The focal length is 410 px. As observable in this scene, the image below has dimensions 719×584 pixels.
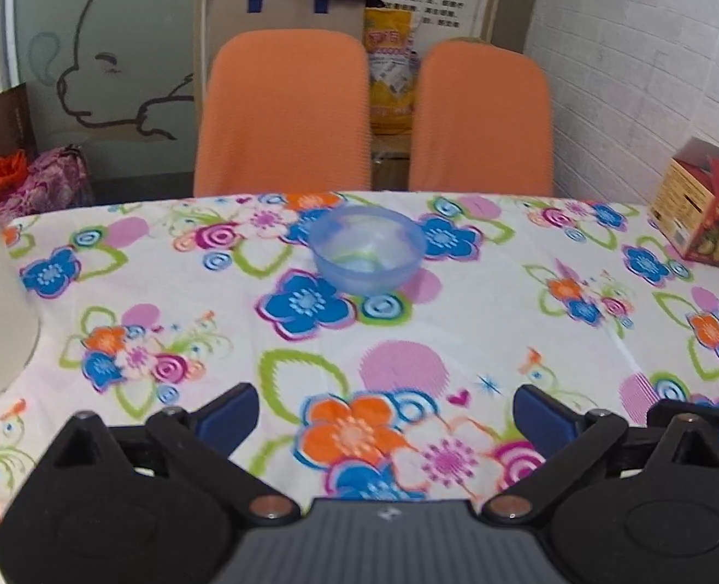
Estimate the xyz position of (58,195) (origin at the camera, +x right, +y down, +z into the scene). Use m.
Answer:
(-0.978, -0.302, 1.015)

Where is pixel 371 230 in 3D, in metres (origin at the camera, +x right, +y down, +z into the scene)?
(0.012, -0.059, 0.393)

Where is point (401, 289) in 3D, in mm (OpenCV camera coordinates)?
(37, -2, 361)

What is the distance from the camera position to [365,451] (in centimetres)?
24.5

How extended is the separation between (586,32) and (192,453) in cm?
127.4

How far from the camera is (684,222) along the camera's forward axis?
1.464 ft

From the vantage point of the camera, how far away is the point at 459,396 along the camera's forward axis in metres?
0.280

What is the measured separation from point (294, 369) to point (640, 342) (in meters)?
0.324

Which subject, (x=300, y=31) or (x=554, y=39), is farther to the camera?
(x=554, y=39)

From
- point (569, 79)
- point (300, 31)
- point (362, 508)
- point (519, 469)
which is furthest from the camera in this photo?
point (569, 79)

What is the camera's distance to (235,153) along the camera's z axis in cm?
81.1

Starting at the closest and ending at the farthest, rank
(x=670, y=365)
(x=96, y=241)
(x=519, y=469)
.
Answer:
(x=519, y=469) < (x=670, y=365) < (x=96, y=241)

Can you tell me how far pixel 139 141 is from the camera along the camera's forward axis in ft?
4.180

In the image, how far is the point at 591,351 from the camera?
1.044 feet

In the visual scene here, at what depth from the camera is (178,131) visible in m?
1.284

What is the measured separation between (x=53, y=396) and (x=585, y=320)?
47.1 centimetres

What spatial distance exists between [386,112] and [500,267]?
0.922m

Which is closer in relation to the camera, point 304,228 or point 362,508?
point 362,508

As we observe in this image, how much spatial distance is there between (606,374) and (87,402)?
418 mm

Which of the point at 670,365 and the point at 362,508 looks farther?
the point at 670,365

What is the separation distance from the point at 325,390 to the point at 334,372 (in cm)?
1.7

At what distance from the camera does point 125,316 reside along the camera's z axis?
0.310 metres

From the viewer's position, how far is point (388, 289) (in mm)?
339
